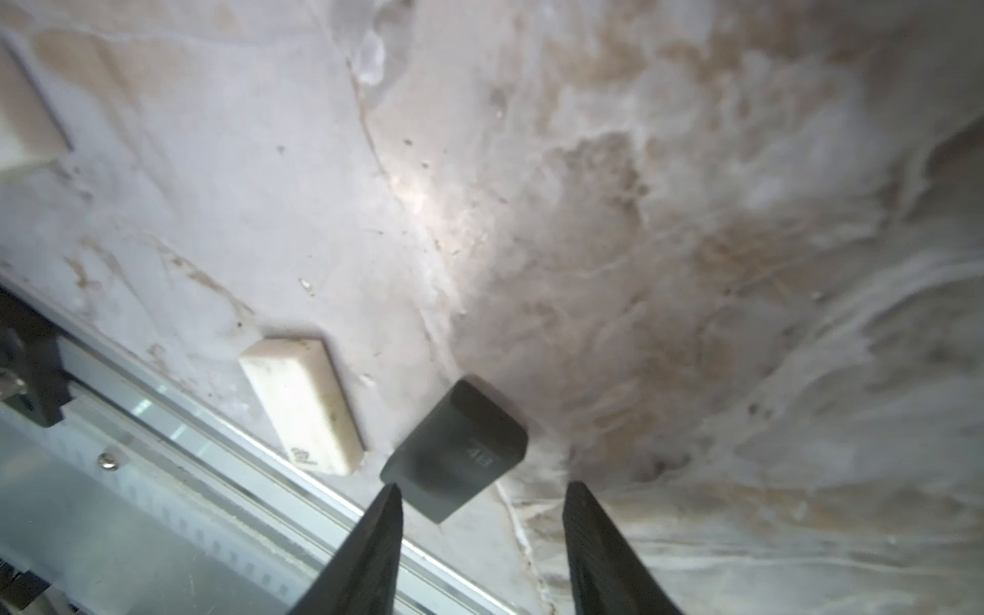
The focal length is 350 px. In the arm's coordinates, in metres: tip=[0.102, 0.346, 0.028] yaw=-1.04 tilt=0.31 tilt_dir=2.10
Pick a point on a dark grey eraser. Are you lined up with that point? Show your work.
Dark grey eraser: pixel (455, 453)
Where the gripper would land: (491, 490)
Offset right in the image ~ -0.011 m
Offset up in the image ~ 0.011 m
Image right, in the arm's axes = (cos(yaw), sin(yaw)) = (cos(-1.04), sin(-1.04)) = (0.506, -0.862)
Image up, in the arm's axes = (-sin(yaw), cos(yaw)) = (0.862, 0.506)
Move = offset right * image right + offset up * image up = -0.011 * (0.506, -0.862) + 0.011 * (0.862, 0.506) = (0.004, 0.015) m
Goal = tip + move = (0.102, 0.346) + (0.004, 0.015) = (0.106, 0.361) m
Length of the move = sqrt(0.004**2 + 0.015**2) = 0.016 m
Lined up (within 0.02 m)? 0.016 < 0.02, so yes
